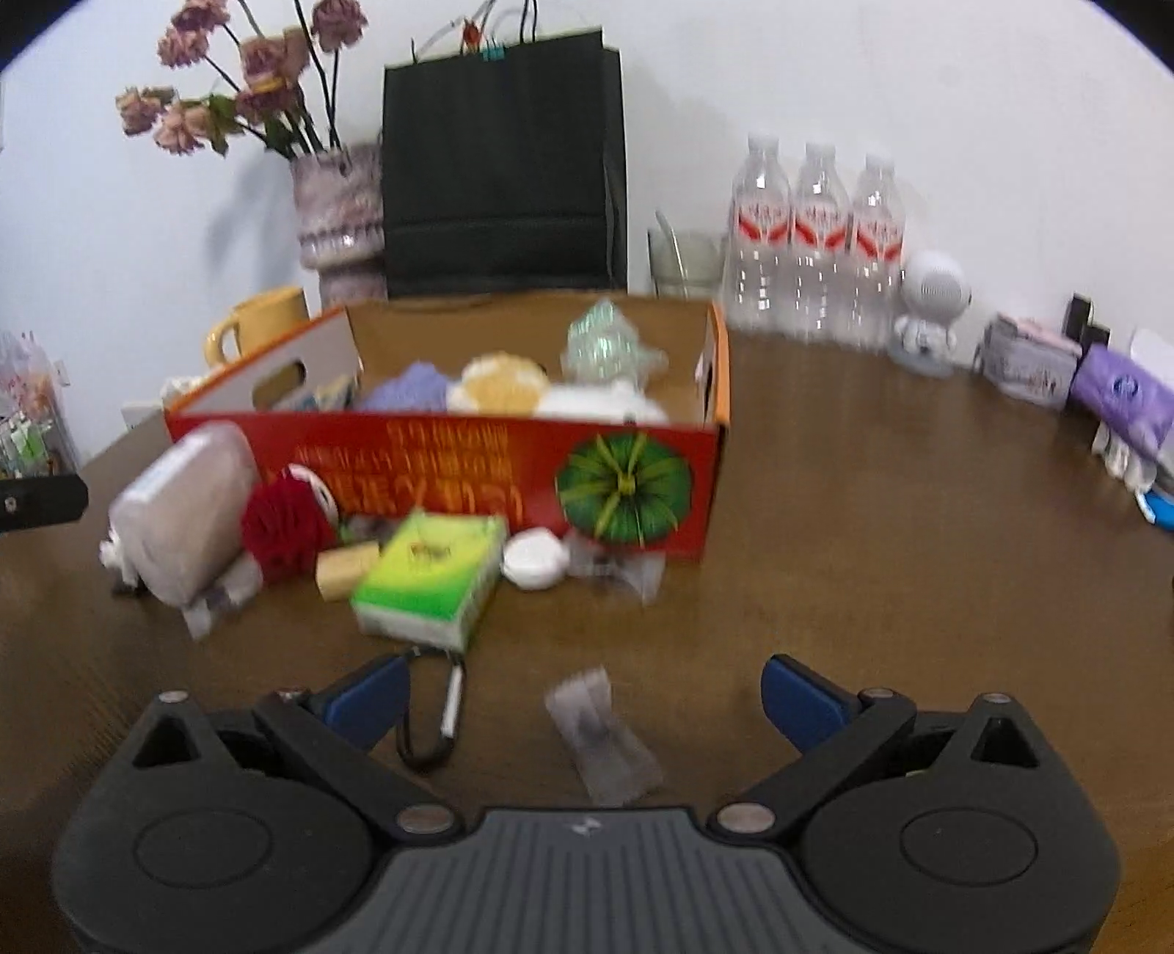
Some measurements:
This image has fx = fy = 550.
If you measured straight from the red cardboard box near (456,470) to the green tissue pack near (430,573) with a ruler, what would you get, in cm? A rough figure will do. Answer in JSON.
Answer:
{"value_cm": 5}
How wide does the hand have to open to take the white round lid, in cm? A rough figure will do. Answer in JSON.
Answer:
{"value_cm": 3}
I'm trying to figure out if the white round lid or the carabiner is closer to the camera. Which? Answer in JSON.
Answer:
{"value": "carabiner"}
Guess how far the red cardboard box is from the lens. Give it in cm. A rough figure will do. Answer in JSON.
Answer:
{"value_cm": 24}
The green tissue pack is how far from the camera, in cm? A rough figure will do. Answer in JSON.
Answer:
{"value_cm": 22}
